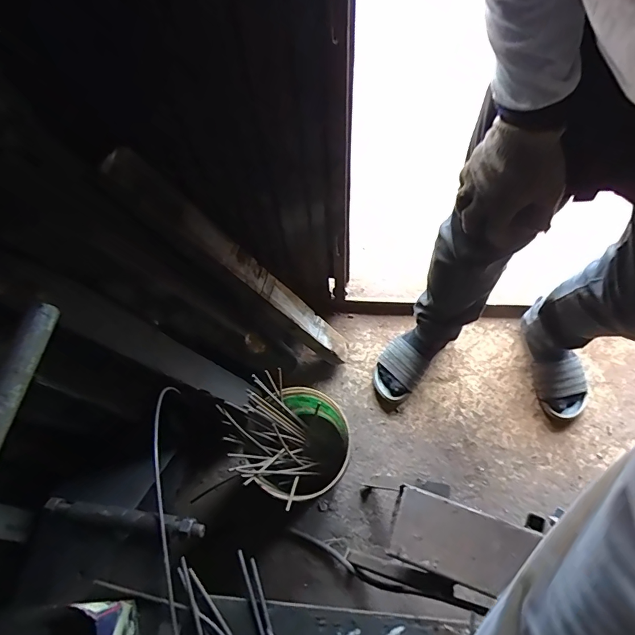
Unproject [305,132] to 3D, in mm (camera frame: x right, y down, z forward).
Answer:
(-15, -242, 528)

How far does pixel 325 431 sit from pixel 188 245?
1.466 feet

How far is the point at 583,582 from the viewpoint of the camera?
21.0cm

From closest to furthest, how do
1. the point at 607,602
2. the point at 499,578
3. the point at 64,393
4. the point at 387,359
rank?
1. the point at 607,602
2. the point at 499,578
3. the point at 64,393
4. the point at 387,359

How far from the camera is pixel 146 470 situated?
0.720m

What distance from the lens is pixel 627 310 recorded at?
555 mm

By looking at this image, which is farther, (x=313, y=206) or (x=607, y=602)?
(x=313, y=206)

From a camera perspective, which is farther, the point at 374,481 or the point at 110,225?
the point at 374,481

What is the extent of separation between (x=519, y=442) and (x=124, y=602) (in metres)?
0.773

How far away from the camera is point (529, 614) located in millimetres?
247

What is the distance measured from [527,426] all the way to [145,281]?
32.27 inches

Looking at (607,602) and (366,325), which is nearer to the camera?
(607,602)

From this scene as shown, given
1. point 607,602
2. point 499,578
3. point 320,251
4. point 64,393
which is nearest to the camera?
point 607,602

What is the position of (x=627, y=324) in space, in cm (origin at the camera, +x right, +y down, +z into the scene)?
(43.7, 0.9, 56.7)

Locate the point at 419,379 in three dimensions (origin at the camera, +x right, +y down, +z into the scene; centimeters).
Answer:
(23.1, 14.0, 91.7)

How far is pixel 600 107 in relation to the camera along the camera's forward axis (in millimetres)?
418

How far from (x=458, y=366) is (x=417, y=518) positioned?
453 mm

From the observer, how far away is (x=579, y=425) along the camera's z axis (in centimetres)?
87.8

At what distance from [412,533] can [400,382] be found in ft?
1.218

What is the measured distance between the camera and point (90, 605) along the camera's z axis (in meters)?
0.431

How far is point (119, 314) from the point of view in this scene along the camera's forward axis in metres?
0.563

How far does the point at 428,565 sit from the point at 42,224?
0.663 meters

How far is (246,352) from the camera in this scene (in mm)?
818
